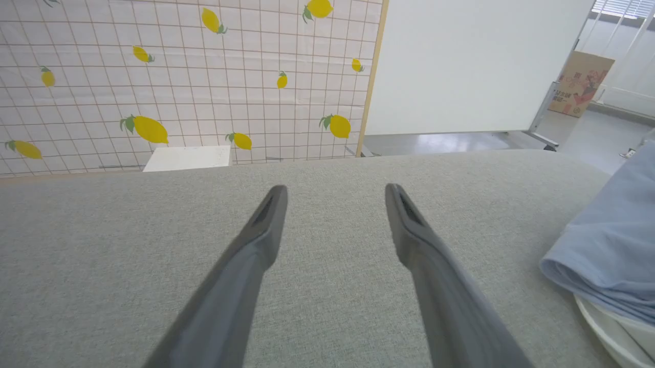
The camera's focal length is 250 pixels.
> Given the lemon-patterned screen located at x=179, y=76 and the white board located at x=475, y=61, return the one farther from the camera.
Comparing the lemon-patterned screen located at x=179, y=76 with the white board located at x=475, y=61, the object at greater depth is the white board.
